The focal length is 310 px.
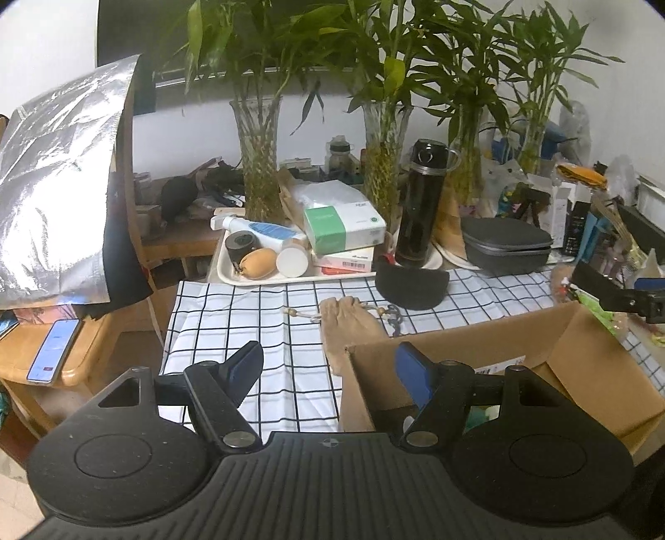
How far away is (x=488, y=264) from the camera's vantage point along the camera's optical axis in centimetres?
53.8

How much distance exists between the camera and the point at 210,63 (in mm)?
360

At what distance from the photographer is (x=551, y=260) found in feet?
2.034

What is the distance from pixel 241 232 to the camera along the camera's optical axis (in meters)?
0.572

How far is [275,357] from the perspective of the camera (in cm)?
39.7

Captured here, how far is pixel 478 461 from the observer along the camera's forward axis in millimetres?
49

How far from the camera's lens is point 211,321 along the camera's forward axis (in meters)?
0.444

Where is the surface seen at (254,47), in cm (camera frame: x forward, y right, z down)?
(42.5, -13.4, -40.8)

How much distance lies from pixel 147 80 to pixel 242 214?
17.06 inches

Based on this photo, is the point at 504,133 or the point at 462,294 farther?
the point at 504,133

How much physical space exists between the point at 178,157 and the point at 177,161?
0.015m

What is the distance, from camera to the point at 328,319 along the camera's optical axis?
44.3 centimetres

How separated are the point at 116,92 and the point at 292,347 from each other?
2.070 ft

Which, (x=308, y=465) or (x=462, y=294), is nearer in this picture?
(x=308, y=465)

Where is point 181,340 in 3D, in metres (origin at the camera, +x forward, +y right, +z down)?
(0.409, -0.217, 0.095)

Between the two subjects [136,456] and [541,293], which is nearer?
[136,456]

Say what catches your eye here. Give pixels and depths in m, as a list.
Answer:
- cardboard box [582, 362]: 0.232 m
- checked cloth [249, 316]: 0.460 m

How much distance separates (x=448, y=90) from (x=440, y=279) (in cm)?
41.0
